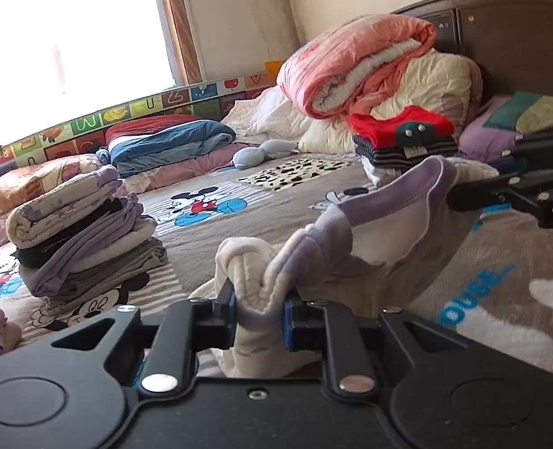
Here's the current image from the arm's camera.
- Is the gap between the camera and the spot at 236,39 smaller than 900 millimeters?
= nope
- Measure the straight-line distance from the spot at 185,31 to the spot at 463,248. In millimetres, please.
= 1859
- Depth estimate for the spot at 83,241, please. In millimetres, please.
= 494
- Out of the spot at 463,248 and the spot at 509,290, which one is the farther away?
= spot at 463,248
